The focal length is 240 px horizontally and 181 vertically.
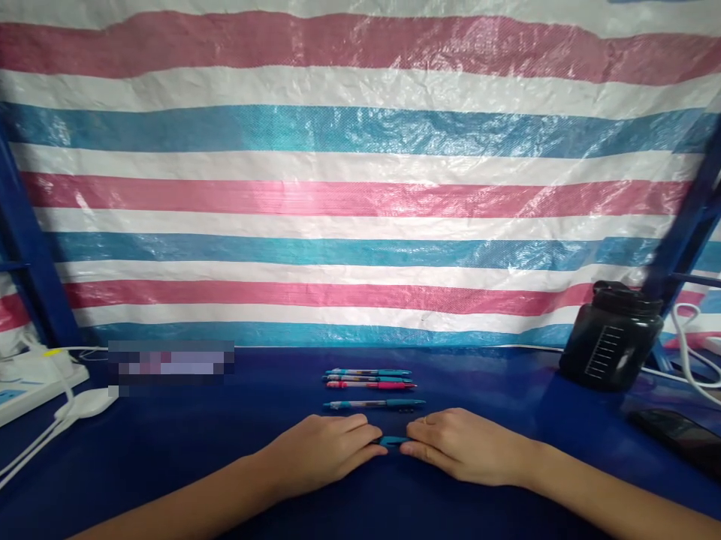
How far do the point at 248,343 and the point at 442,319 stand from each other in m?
0.46

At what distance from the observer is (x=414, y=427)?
0.903 feet

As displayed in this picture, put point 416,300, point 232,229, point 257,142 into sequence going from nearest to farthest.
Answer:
point 257,142, point 232,229, point 416,300

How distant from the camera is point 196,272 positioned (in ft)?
1.71

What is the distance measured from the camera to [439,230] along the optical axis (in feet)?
1.52

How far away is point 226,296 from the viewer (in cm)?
54.4

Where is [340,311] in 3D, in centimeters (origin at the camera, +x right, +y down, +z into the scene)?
(-4.4, 12.5, 55.4)

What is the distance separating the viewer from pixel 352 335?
1.842 ft

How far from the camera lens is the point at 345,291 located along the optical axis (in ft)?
1.74

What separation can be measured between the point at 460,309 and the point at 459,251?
0.16 m

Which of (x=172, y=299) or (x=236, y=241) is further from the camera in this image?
(x=172, y=299)

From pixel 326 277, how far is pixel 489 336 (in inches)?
15.76

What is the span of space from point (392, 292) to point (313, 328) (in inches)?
8.51

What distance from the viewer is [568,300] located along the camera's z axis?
54.8 centimetres

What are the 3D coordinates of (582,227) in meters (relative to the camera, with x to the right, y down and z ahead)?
(0.401, -0.102, 0.425)

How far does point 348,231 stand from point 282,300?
255 mm

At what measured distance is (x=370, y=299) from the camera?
536 millimetres

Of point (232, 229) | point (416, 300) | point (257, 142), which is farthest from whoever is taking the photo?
point (416, 300)

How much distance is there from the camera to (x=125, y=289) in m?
0.53

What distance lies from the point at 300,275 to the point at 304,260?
0.05 metres

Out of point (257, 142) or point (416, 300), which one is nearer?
point (257, 142)

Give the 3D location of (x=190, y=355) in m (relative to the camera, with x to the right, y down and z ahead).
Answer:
(-0.306, 0.205, 0.442)
